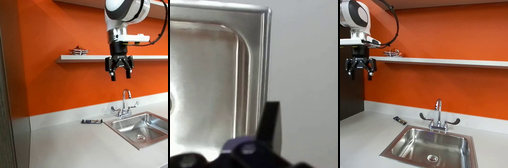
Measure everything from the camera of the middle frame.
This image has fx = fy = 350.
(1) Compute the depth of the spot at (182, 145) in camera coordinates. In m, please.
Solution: It's about 0.747 m away.
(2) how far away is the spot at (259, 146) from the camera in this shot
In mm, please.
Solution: Maybe 119 mm.
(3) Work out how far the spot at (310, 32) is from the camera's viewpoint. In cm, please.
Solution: I'd estimate 52.6 cm.
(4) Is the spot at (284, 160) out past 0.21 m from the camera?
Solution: nope
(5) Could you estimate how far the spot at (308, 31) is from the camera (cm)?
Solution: The camera is 52.7 cm from the spot at (308, 31).
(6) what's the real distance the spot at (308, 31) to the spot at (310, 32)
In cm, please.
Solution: Looks like 0.3 cm.
